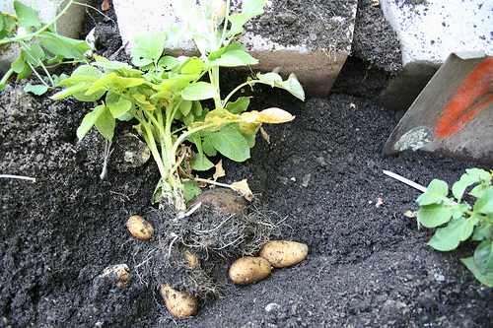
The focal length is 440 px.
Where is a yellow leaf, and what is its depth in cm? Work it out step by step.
Location: (274, 115)
Opposite edges: (258, 115), (295, 116)
Size in the image = sqrt((295 - 258)^2 + (116 - 115)^2) = 37 px
Physical size ≈ 5.4 cm
Depth = focal length * physical size / size in the image = 440 * 5.4 / 37 = 64.2 cm
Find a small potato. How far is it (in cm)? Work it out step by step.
Location: (283, 253)
Opposite edges: (258, 253), (307, 252)
Size in the image = sqrt((307 - 258)^2 + (253 - 252)^2) = 49 px
Physical size ≈ 7.5 cm
Depth = focal length * physical size / size in the image = 440 * 7.5 / 49 = 67.3 cm
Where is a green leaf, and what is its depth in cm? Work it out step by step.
Location: (64, 45)
Opposite edges: (39, 37), (90, 49)
Size in the image = sqrt((90 - 39)^2 + (49 - 37)^2) = 52 px
Physical size ≈ 8.0 cm
Depth = focal length * physical size / size in the image = 440 * 8.0 / 52 = 67.7 cm
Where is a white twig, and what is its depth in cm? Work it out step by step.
Location: (405, 180)
Opposite edges: (384, 170), (426, 190)
Size in the image = sqrt((426 - 384)^2 + (190 - 170)^2) = 47 px
Physical size ≈ 7.7 cm
Depth = focal length * physical size / size in the image = 440 * 7.7 / 47 = 72.1 cm
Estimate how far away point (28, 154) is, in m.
0.628
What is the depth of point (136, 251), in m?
0.669
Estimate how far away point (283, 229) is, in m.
0.726
